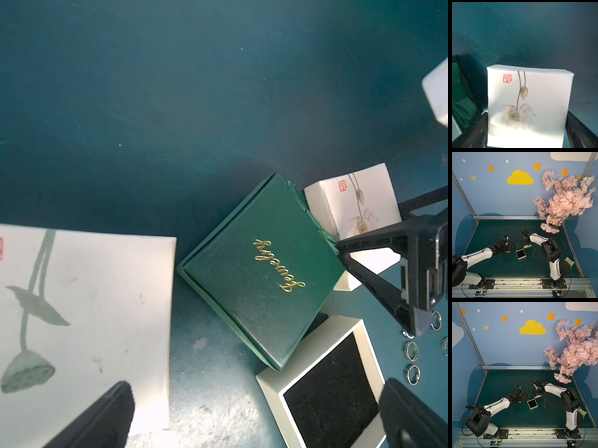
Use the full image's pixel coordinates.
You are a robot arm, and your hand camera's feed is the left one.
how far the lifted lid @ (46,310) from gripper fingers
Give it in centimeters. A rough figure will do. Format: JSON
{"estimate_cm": 9}
